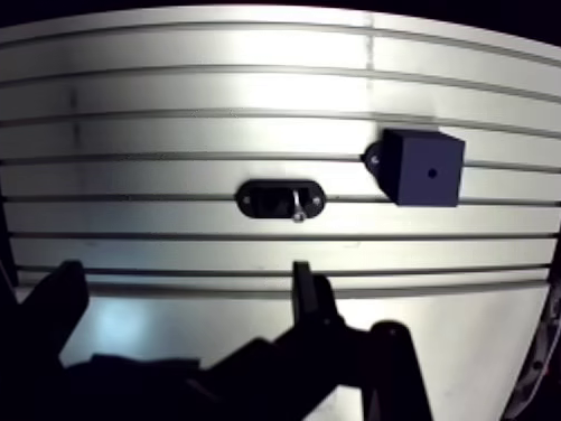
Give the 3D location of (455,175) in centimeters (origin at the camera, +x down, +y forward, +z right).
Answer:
(-3.9, 44.2, 19.1)

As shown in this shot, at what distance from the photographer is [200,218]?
51.0 centimetres

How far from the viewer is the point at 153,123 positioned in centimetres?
47.0

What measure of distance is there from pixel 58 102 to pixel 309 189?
31.8 cm

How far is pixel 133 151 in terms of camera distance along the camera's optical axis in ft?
1.567

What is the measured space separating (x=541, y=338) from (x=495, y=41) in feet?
1.561

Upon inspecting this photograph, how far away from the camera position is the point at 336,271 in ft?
1.800

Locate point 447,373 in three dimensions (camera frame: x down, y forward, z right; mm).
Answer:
(256, 608, 267)

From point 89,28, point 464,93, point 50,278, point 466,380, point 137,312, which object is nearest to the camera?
point 50,278

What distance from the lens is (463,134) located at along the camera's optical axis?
500mm

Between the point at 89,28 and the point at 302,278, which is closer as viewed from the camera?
the point at 302,278

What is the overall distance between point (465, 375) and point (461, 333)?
93mm

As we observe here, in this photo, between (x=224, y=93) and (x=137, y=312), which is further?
(x=137, y=312)

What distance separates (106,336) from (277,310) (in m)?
0.238

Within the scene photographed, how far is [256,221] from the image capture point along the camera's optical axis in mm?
516

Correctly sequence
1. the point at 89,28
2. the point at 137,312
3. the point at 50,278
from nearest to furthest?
1. the point at 50,278
2. the point at 89,28
3. the point at 137,312

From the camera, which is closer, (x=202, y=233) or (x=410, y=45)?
(x=410, y=45)

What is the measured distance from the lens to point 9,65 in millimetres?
428

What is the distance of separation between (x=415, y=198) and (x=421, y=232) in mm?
106

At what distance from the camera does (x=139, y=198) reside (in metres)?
0.500

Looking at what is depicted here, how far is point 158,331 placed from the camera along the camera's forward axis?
0.541m

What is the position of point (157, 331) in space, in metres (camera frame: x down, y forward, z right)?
(0.162, 0.541, -0.164)

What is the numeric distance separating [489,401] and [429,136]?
502 millimetres
